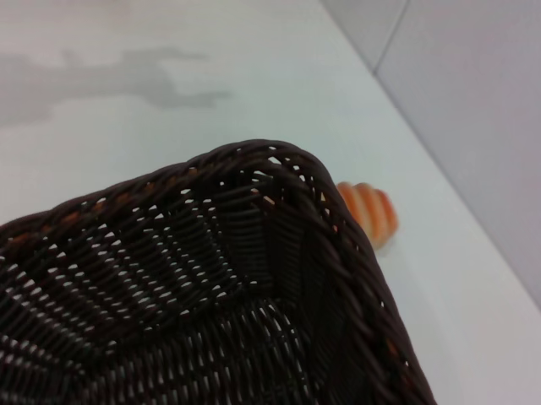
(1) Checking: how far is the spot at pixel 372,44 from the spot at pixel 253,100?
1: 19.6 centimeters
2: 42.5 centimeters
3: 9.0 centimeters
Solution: 1
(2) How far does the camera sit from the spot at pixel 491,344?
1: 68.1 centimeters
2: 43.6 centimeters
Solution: 2
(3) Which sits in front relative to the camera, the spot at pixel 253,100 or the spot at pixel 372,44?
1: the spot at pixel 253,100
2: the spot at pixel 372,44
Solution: 1
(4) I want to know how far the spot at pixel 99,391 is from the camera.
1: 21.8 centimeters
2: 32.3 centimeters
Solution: 2
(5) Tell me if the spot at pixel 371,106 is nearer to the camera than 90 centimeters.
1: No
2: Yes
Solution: 2
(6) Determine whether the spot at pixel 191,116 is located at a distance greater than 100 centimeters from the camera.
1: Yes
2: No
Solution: 2
